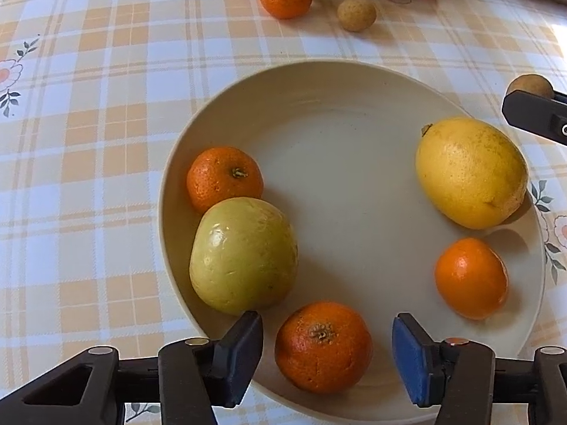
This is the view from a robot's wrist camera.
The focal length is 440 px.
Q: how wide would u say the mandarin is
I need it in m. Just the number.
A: 0.037
